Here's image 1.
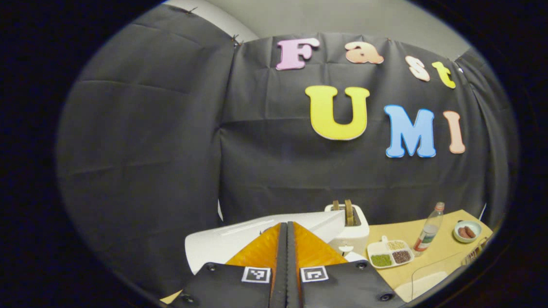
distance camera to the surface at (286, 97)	32.1 inches.
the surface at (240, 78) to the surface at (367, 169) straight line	40.4 inches.
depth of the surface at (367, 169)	26.0 inches.
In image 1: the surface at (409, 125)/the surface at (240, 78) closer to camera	The surface at (409, 125).
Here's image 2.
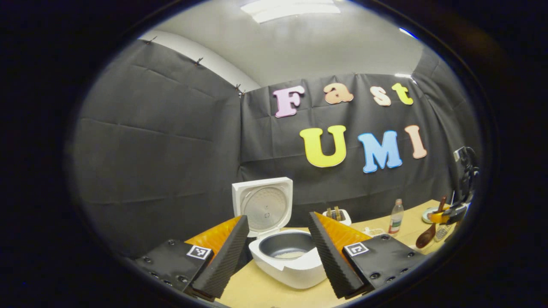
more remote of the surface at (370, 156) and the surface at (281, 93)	The surface at (281, 93).
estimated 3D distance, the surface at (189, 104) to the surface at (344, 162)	47.5 inches.
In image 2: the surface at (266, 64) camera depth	94.4 inches.
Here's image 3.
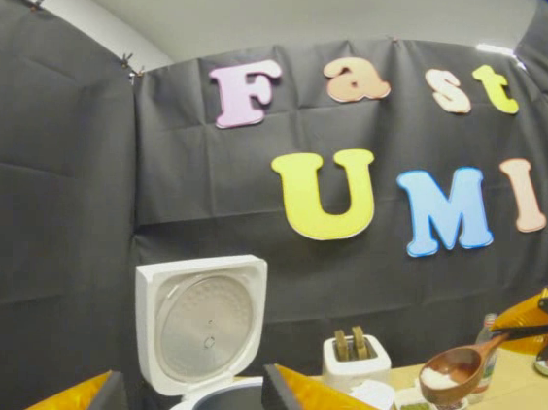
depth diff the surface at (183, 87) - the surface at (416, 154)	8.7 inches.
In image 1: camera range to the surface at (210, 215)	34.2 inches.
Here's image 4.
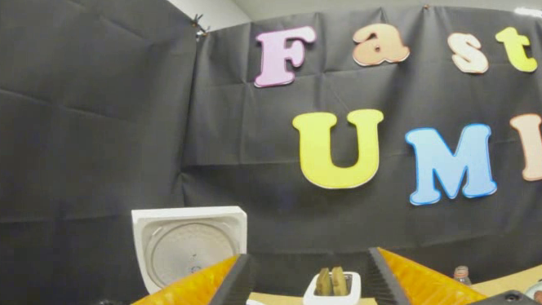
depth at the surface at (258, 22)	49.5 inches.
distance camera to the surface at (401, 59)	35.8 inches.
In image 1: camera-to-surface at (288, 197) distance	30.6 inches.
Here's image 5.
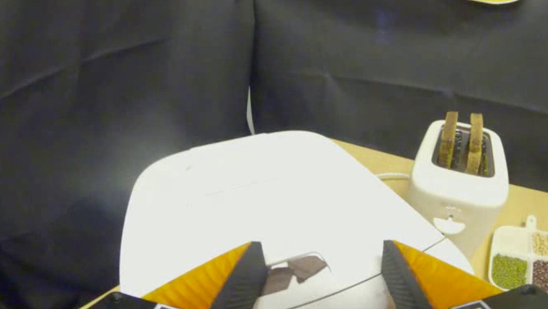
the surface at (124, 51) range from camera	24.3 inches.
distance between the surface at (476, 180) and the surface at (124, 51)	34.2 inches.
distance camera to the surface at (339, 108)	29.3 inches.
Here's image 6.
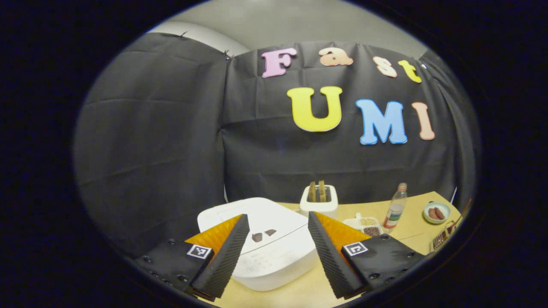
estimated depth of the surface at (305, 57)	29.3 inches.
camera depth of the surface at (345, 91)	26.6 inches.
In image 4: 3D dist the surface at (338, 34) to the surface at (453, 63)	21.2 inches.
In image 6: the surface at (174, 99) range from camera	25.2 inches.
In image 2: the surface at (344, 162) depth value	34.3 inches.
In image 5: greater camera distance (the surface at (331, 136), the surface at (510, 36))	The surface at (331, 136).
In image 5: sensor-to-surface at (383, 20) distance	21.2 inches.
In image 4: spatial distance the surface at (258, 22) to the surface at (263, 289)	58.3 inches.
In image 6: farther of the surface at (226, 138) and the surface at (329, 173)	The surface at (226, 138).
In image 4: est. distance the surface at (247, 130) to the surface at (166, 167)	16.8 inches.
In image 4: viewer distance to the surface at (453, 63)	32.3 inches.
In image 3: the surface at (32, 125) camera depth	27.6 inches.
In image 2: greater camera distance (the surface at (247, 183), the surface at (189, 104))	The surface at (189, 104).
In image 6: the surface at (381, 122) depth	24.4 inches.
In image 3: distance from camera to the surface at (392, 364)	33.6 inches.
